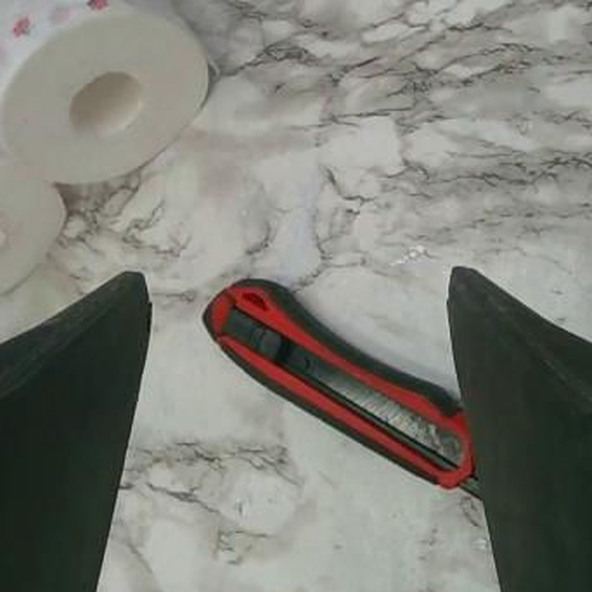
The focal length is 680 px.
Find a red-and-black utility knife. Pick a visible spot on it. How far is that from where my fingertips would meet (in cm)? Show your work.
Where the fingertips would meet: at (295, 287), depth ≈ 14.9 cm
Red-and-black utility knife: at (393, 411), depth ≈ 26.7 cm
Forward = object depth - fingertip depth = 26.7 - 14.9 = 11.8 cm
Right of the fingertips ≈ 3.4 cm
Down from the fingertips ≈ 6.4 cm
Distance = sqrt(forward^2 + right^2 + down^2) = sqrt(11.8^2 + 3.4^2 + 6.4^2) = 13.8 cm
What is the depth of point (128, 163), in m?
0.385
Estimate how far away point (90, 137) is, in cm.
35.6
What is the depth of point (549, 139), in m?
0.273
